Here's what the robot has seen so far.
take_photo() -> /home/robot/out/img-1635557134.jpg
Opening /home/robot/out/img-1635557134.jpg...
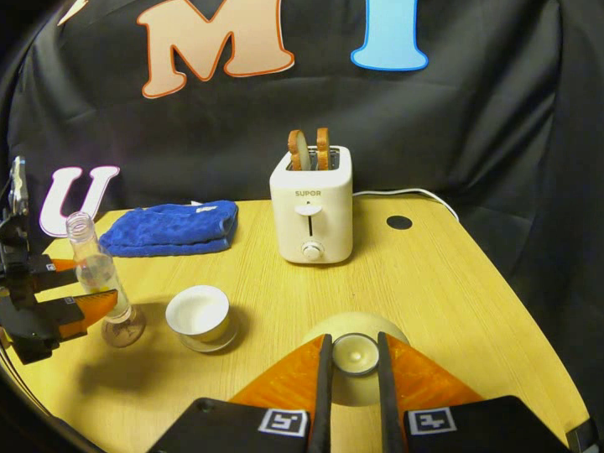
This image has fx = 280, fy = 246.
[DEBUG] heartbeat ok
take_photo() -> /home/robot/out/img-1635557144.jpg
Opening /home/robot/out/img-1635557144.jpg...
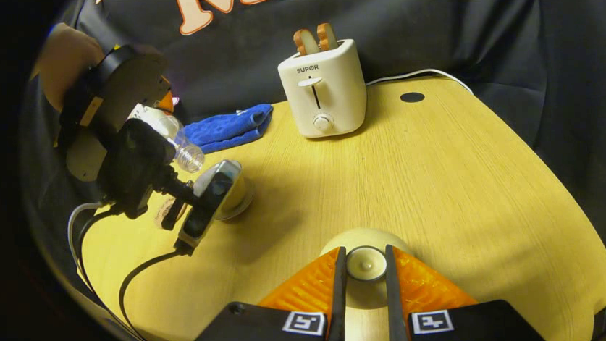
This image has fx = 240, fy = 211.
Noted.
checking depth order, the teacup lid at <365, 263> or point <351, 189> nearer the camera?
The teacup lid at <365, 263>
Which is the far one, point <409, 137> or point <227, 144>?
Point <227, 144>
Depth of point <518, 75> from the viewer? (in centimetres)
36.3 cm
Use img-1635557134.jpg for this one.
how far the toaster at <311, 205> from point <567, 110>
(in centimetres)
68.9 cm
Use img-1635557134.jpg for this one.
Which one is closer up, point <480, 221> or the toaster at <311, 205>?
The toaster at <311, 205>
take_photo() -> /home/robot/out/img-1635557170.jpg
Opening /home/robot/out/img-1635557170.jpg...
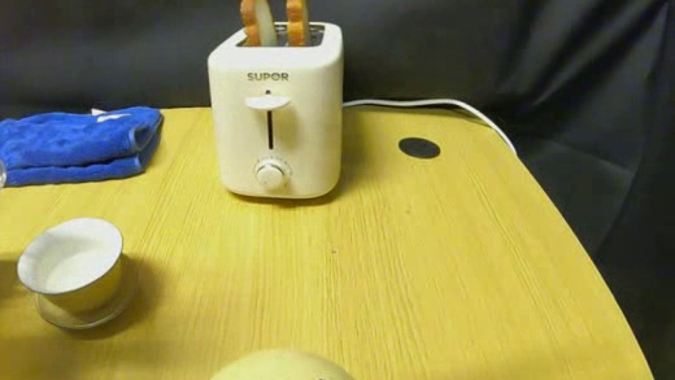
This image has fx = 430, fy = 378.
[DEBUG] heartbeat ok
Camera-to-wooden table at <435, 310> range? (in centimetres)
31.7 cm
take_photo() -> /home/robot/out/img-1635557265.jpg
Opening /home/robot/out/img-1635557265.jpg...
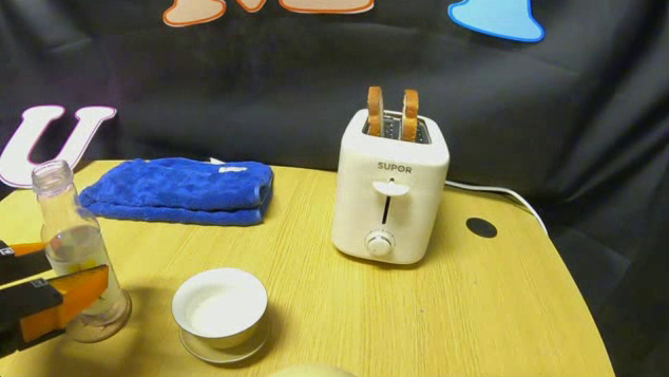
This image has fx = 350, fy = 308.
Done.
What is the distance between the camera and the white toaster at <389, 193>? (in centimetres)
36.1 cm
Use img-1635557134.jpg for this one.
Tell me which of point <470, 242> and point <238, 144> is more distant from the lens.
Point <238, 144>
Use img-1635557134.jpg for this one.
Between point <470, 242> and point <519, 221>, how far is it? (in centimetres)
27.6 cm
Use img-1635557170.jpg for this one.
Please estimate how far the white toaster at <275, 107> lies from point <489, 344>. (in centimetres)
28.2 cm
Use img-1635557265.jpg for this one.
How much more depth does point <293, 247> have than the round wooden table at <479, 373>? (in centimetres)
18.2 cm
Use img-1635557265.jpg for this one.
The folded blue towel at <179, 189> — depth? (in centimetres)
52.9 cm
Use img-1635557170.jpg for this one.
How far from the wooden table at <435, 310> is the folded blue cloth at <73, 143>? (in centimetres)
50.0 cm
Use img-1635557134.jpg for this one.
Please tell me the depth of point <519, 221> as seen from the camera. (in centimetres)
55.9 cm
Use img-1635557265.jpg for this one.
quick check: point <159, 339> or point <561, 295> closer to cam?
Point <159, 339>
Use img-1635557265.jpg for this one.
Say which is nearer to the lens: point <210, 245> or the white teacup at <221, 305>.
The white teacup at <221, 305>
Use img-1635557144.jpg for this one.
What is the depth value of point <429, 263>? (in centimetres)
18.4 cm
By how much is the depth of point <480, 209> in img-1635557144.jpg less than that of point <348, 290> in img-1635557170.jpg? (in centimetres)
13.6 cm
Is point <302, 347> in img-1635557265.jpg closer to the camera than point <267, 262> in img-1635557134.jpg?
Yes
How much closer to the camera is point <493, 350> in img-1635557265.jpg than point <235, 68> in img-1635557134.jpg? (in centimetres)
20.3 cm
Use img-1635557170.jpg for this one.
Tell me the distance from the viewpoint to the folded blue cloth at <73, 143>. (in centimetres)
48.0 cm
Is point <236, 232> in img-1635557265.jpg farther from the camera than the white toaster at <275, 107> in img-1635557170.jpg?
Yes
